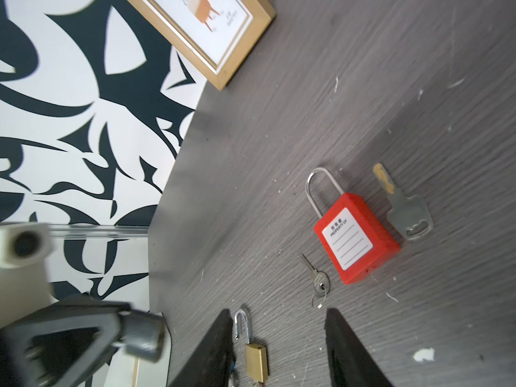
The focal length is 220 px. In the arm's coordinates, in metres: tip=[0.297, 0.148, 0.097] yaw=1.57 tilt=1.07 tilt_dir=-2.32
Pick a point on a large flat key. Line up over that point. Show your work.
Large flat key: pixel (407, 211)
Spot straight below the gripper: (380, 289)
Offset right in the image: about 0.021 m
Offset up in the image: about 0.047 m
Image right, in the arm's axes = (cos(yaw), sin(yaw)) = (cos(1.57), sin(1.57)) = (0.001, 1.000)
Image up, in the arm's axes = (-sin(yaw), cos(yaw)) = (-1.000, 0.001)
Move = offset right * image right + offset up * image up = 0.021 * (0.001, 1.000) + 0.047 * (-1.000, 0.001) = (-0.047, 0.021) m
Goal = tip + move = (0.297, 0.148) + (-0.047, 0.021) = (0.250, 0.169) m
Distance to move = sqrt((-0.047)^2 + 0.021^2) = 0.051 m
Already lined up (within 0.02 m)? 0.051 >= 0.02, so no
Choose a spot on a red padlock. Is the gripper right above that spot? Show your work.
Red padlock: pixel (356, 239)
Spot straight below the gripper: (380, 289)
Offset right in the image: about -0.004 m
Offset up in the image: about 0.031 m
Image right, in the arm's axes = (cos(yaw), sin(yaw)) = (cos(1.57), sin(1.57)) = (0.001, 1.000)
Image up, in the arm's axes = (-sin(yaw), cos(yaw)) = (-1.000, 0.001)
Move = offset right * image right + offset up * image up = -0.004 * (0.001, 1.000) + 0.031 * (-1.000, 0.001) = (-0.031, -0.004) m
Goal = tip + move = (0.297, 0.148) + (-0.031, -0.004) = (0.266, 0.144) m
Distance to move = sqrt((-0.031)^2 + (-0.004)^2) = 0.031 m
Lined up (within 0.02 m)? 0.031 >= 0.02, so no
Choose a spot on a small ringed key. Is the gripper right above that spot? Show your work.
Small ringed key: pixel (315, 276)
Spot straight below the gripper: (380, 289)
Offset right in the image: about -0.055 m
Offset up in the image: about 0.001 m
Image right, in the arm's axes = (cos(yaw), sin(yaw)) = (cos(1.57), sin(1.57)) = (0.001, 1.000)
Image up, in the arm's axes = (-sin(yaw), cos(yaw)) = (-1.000, 0.001)
Move = offset right * image right + offset up * image up = -0.055 * (0.001, 1.000) + 0.001 * (-1.000, 0.001) = (-0.001, -0.055) m
Goal = tip + move = (0.297, 0.148) + (-0.001, -0.055) = (0.296, 0.093) m
Distance to move = sqrt((-0.001)^2 + (-0.055)^2) = 0.055 m
Lined up (within 0.02 m)? 0.055 >= 0.02, so no
